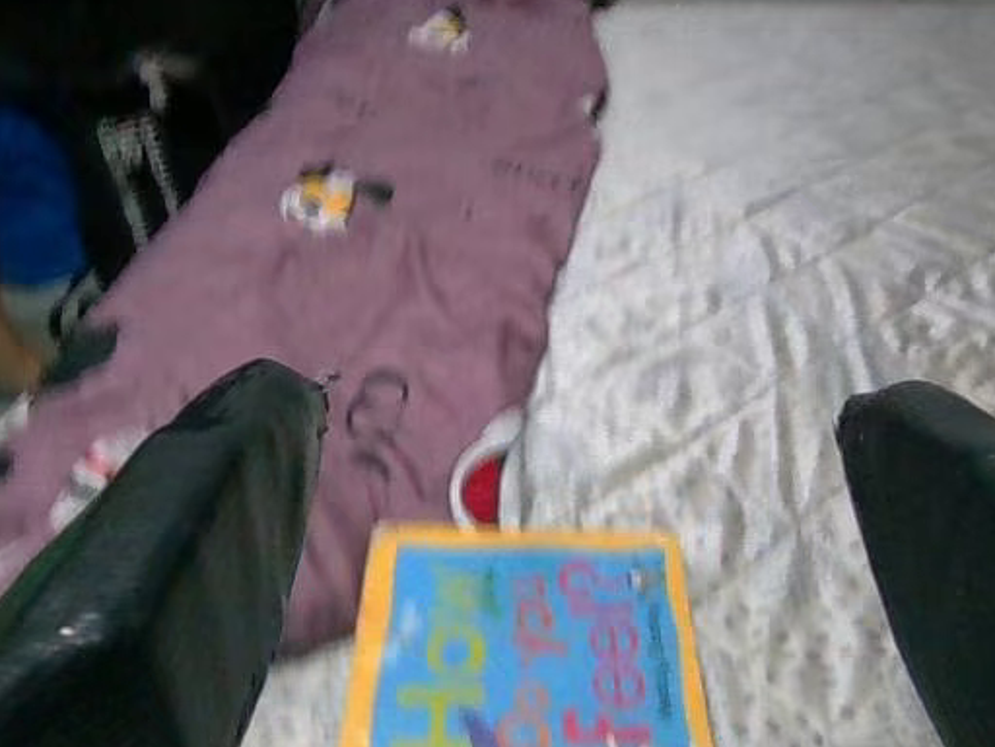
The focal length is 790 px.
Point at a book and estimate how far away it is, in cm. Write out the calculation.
Pixel: (521, 679)
Edge pixels: (349, 678), (704, 690)
Size in pixels = √((704 − 349)² + (690 − 678)²) = 355 px
Real size ≈ 18.7 cm
Distance from the camera = focal length × real size ÷ size in pixels = 790 × 18.7 ÷ 355 = 41.6 cm
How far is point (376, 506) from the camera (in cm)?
48.8
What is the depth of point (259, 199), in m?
0.82
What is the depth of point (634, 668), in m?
0.42
